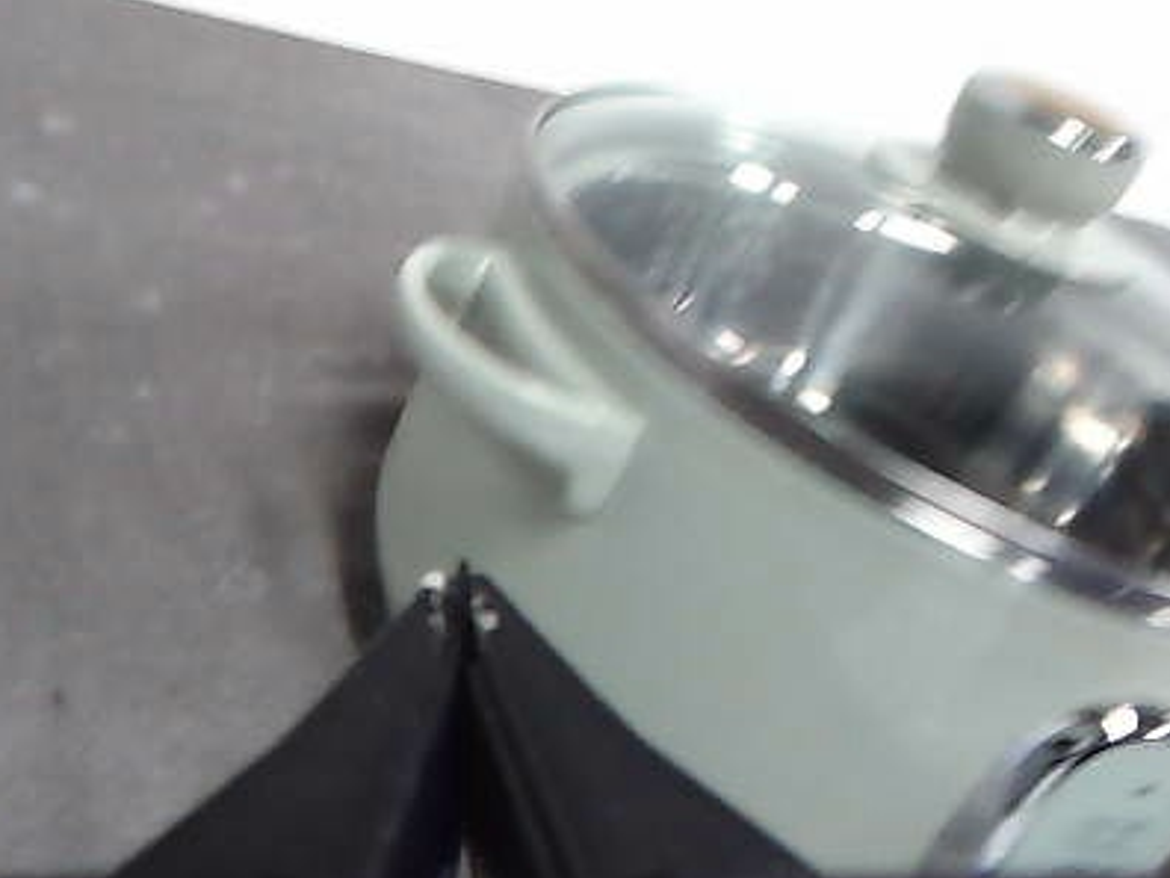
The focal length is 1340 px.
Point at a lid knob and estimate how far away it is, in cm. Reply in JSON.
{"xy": [1023, 143], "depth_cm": 31.5}
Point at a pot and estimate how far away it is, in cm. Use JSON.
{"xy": [914, 504], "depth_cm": 25.2}
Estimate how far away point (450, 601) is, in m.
0.125
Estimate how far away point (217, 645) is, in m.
0.362
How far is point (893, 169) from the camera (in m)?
0.336
